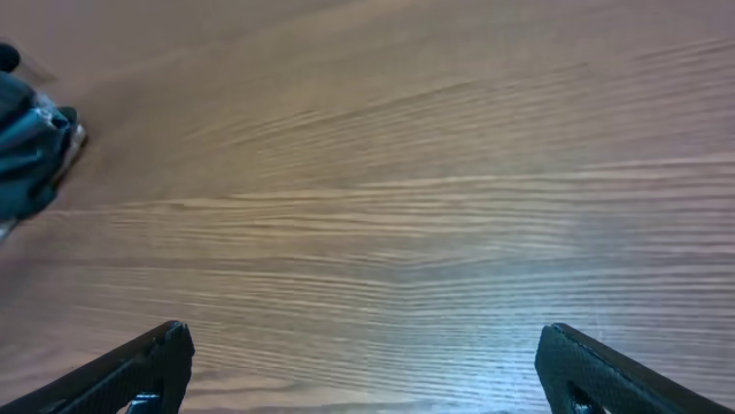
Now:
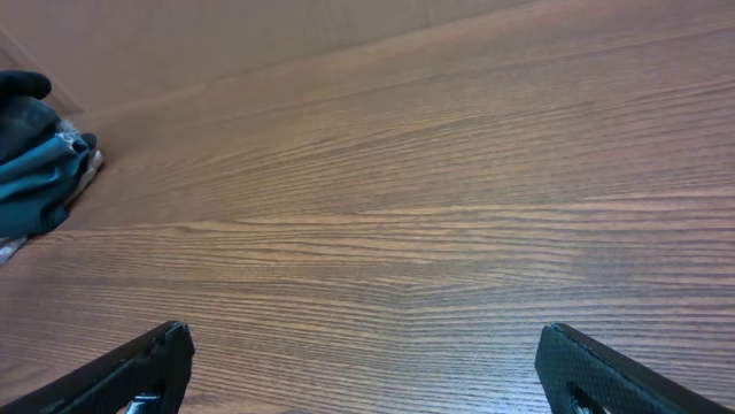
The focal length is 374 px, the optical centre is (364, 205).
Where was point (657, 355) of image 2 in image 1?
[646, 323]
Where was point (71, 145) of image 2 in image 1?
[50, 121]
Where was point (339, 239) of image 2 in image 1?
[334, 214]
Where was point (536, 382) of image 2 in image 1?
[531, 353]
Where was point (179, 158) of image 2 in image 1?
[166, 131]
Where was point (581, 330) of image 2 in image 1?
[574, 300]
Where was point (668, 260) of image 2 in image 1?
[660, 229]
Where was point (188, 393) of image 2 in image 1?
[196, 370]
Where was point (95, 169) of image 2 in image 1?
[79, 145]
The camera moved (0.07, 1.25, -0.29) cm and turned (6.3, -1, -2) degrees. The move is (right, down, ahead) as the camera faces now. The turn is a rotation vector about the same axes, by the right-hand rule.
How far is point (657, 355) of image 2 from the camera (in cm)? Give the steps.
In image 1: (646, 323)
Lens distortion: small
With the camera's turn undone = (646, 323) rotated by (-6.3, 1, 2) degrees = (664, 383)
Disparity in y = 383 − 355 = 28 px
Pixels from centre = 383 − 205 = 178 px
Depth = (focal length × move down − pixels from centre × move ahead) ÷ disparity = (374 × 1.25 − 178 × (-0.29)) ÷ 28 = (467.5 − (-51.62)) ÷ 28 = 519.12 ÷ 28 = 18.5 cm
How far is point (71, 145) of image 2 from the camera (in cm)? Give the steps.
In image 1: (50, 121)
Lens distortion: small
With the camera's turn undone = (50, 121) rotated by (-6.3, 1, 2) degrees = (69, 154)
Disparity in y = 154 − 145 = 9 px, too small to triangulate
Depth by eye ≈ 53.3 cm
